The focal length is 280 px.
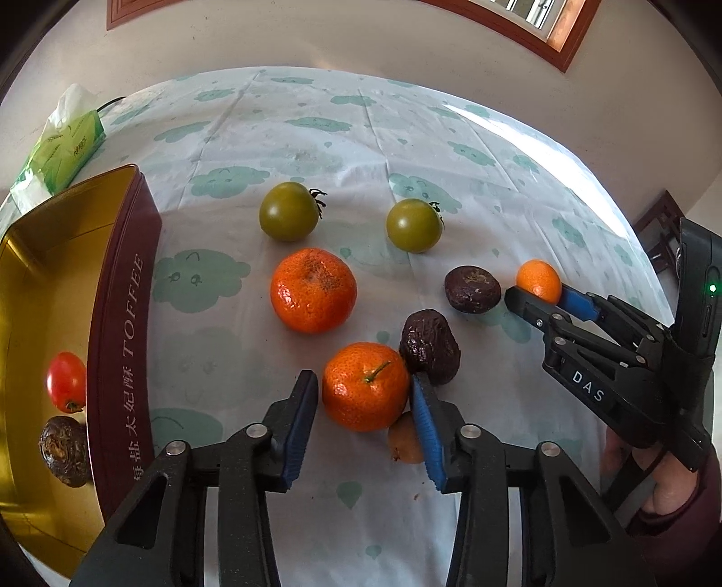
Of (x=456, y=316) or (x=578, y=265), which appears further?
(x=578, y=265)

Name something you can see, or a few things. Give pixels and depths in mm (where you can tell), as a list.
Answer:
- red tomato (66, 382)
- small brown kiwi (405, 438): 110 mm
- wrinkled dark passion fruit (429, 346): 124 mm
- green tissue pack (59, 151)
- stemmed orange tangerine (366, 386): 105 mm
- bigger tangerine (312, 289): 122 mm

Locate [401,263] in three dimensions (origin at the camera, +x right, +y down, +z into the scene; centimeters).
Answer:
(2.6, -2.8, 17.9)

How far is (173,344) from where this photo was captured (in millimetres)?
124

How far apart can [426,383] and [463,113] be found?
47.6 centimetres

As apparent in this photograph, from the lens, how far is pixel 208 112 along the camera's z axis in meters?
0.239

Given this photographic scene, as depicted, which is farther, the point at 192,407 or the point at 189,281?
the point at 189,281

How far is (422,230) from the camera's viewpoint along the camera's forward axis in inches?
6.44

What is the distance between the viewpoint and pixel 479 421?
139 mm

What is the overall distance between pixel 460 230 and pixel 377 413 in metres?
0.164

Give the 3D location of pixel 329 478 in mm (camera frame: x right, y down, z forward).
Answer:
(-16, 81, 112)

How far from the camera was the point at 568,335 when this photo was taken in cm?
12.3

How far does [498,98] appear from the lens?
2.230ft

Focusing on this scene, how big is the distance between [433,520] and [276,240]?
0.610 ft

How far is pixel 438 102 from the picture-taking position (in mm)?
376

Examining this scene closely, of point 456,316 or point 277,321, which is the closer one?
point 277,321

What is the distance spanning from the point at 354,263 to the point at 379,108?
271 millimetres

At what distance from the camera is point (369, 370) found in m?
0.108
